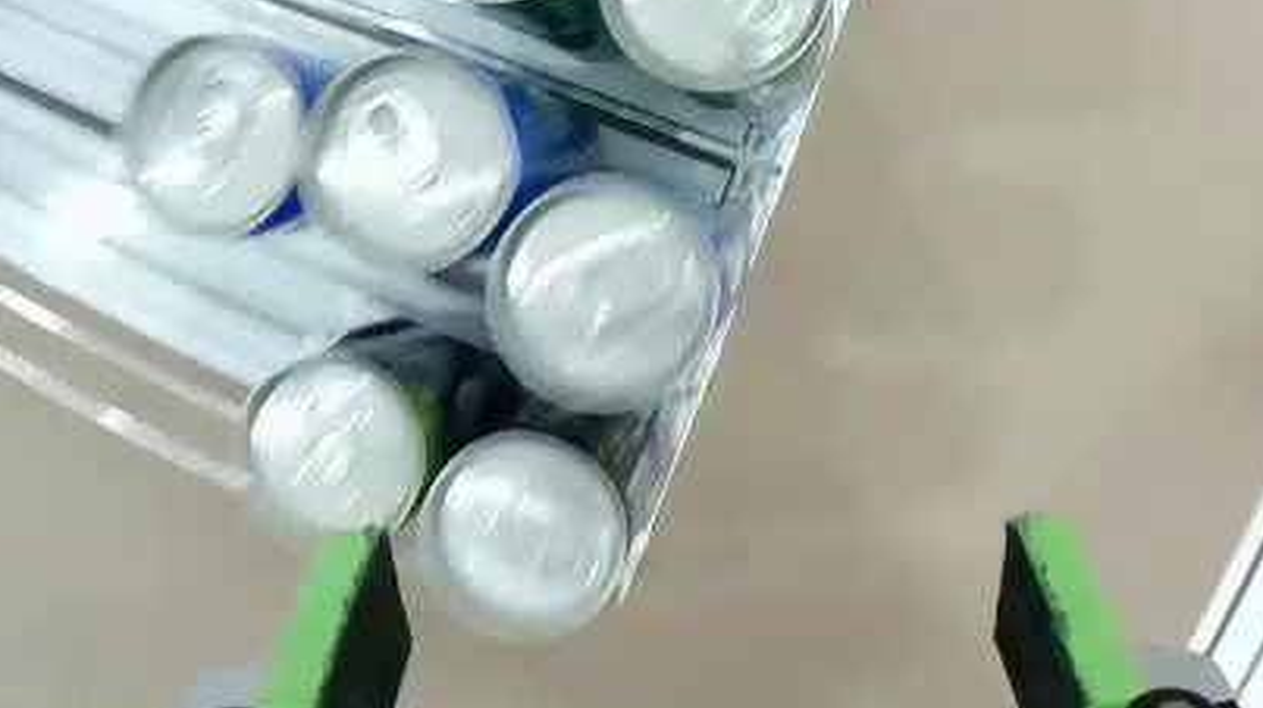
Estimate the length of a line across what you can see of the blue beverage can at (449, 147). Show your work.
Physical span ~ 4.8 cm
Edges: (407, 263), (479, 69)
Span in pixels = sqrt((479 - 407)**2 + (263 - 69)**2) = 207 px
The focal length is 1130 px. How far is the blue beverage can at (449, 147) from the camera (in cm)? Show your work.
Depth = focal length * physical span / span in pixels = 1130 * 4.8 / 207 = 26.2 cm
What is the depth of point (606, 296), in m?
0.251
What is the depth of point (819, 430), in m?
0.391
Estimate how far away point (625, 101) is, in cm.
38.5
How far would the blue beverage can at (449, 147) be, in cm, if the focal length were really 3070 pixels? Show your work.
Depth = focal length * physical span / span in pixels = 3070 * 4.8 / 207 = 71.2 cm
